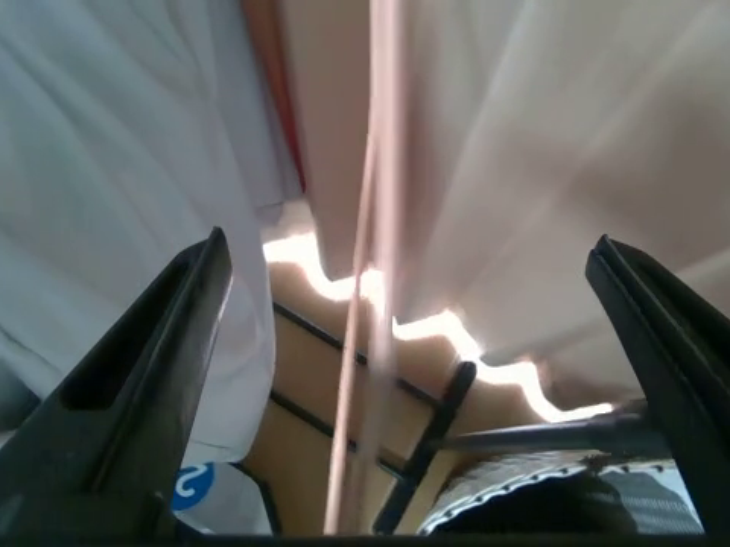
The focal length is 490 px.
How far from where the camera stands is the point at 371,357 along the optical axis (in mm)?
1016

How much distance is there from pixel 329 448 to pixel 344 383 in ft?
0.43

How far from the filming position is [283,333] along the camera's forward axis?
1030 mm

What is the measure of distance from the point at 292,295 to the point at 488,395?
1.490 feet

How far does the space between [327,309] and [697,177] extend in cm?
80.6

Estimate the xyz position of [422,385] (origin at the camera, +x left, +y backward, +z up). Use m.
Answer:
(-0.116, -0.996, -0.228)

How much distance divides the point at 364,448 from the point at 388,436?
2.12 inches

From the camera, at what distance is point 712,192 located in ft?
1.08

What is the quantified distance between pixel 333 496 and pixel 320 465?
62mm

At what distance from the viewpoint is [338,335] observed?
3.410 ft

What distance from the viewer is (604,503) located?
805mm

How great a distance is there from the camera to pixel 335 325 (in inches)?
41.22

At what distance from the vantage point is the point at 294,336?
103.2 cm

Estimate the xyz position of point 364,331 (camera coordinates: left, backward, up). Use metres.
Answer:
(0.001, -1.041, -0.125)

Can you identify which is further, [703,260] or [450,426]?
[450,426]

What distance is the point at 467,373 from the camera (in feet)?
3.23

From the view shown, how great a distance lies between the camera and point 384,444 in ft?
3.21

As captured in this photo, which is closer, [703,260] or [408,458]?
[703,260]

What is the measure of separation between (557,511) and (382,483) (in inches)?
12.63

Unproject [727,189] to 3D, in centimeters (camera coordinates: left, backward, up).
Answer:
(-24.3, -32.1, 5.7)
